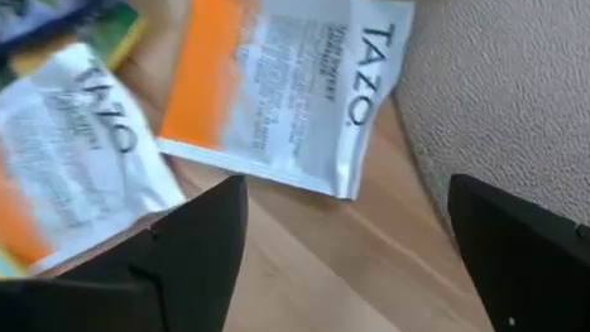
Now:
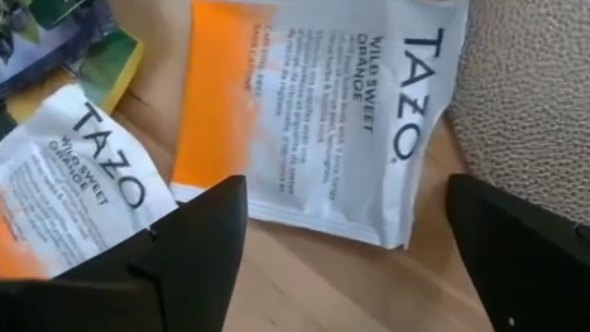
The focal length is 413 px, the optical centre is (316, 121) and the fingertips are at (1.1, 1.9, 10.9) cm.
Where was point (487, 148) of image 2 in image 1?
[422, 122]
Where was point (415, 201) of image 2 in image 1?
[363, 160]
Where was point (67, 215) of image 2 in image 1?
[60, 158]
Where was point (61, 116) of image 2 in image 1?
[66, 70]
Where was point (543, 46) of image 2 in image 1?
[469, 45]
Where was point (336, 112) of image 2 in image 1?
[305, 84]
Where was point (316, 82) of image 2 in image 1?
[290, 58]
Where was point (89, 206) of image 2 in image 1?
[81, 151]
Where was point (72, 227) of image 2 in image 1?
[63, 169]
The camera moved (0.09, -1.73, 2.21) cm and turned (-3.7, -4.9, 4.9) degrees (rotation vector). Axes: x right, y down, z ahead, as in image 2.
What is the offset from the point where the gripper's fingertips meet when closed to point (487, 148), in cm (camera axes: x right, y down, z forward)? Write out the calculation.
In image 1: (422, 122)
Lens distortion: small
Corrected for the turn = (422, 122) rotated by (3.7, 4.9, -4.9) degrees = (459, 84)
Shift in y = 84 - 148 = -64 px
Pixels from centre = 84 - 121 = -37 px
Depth = (focal length * move down - pixels from centre * move ahead) / shift = (413 * (-1.73) - (-37) * 2.21) / (-64) = (-714.49 - (-81.77)) / (-64) = -632.72 / (-64) = 9.9 cm
Right of the camera = (x - centre x) * depth / focal length = (487 - 316) * 9.9 / 413 = 4.1 cm
Down from the camera = (y - centre y) * depth / focal length = (148 - 121) * 9.9 / 413 = 0.6 cm
From the fingertips = (right, down, depth) - fingertips = (4.1, 0.6, 9.9) - (1.1, 1.9, 10.9) = (3.0, -1.3, -1.0) cm
Between the fingers? maybe
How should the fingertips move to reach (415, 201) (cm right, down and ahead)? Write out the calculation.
In image 1: (363, 160)
Lens distortion: small
Corrected for the turn = (363, 160) rotated by (3.7, 4.9, -4.9) degrees = (401, 128)
Shift in y = 128 - 201 = -73 px
Pixels from centre = 128 - 121 = 7 px
Depth = (focal length * move down - pixels from centre * move ahead) / shift = (413 * (-1.73) - 7 * 2.21) / (-73) = (-714.49 - 15.47) / (-73) = -729.96 / (-73) = 10.0 cm
Right of the camera = (x - centre x) * depth / focal length = (415 - 316) * 10.0 / 413 = 2.4 cm
Down from the camera = (y - centre y) * depth / focal length = (201 - 121) * 10.0 / 413 = 1.9 cm
From the fingertips = (right, down, depth) - fingertips = (2.4, 1.9, 10.0) - (1.1, 1.9, 10.9) = (1.3, 0.0, -0.9) cm
Between the fingers? yes
